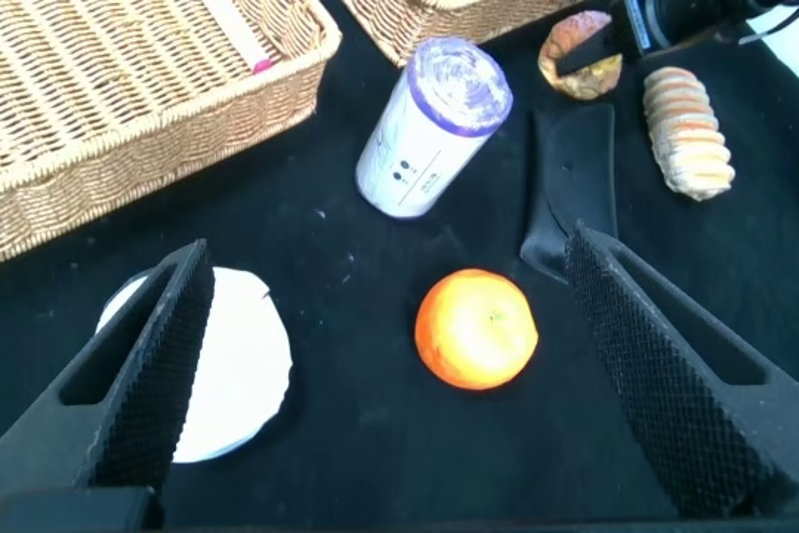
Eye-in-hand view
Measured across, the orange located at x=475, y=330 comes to 0.071 meters.
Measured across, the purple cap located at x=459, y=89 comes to 0.061 meters.
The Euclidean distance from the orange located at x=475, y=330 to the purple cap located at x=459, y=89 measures 0.137 meters.
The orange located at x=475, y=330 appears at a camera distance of 0.281 meters.
